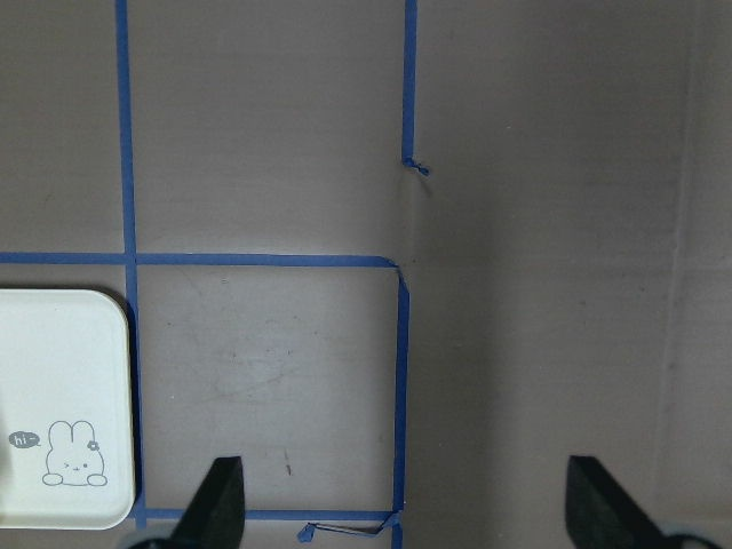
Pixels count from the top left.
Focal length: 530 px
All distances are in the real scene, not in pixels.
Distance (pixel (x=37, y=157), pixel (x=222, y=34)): 0.190 m.
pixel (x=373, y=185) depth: 0.457 m.
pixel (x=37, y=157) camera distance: 0.452 m.
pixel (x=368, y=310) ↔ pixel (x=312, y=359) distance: 0.067 m.
